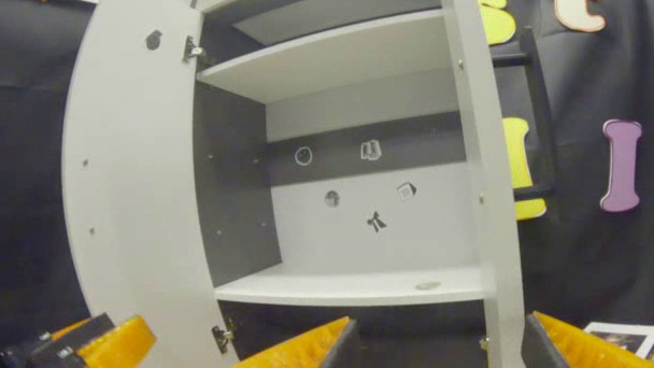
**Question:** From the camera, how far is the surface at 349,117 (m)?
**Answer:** 0.724 m.

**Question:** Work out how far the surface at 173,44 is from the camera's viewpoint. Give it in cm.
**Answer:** 52.4 cm.

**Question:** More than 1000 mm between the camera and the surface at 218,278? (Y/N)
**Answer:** N.

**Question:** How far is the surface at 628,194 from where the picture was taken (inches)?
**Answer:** 25.2 in.

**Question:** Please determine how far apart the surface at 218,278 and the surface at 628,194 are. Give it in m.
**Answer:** 1.002 m.

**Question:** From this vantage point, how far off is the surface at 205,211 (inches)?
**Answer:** 23.9 in.

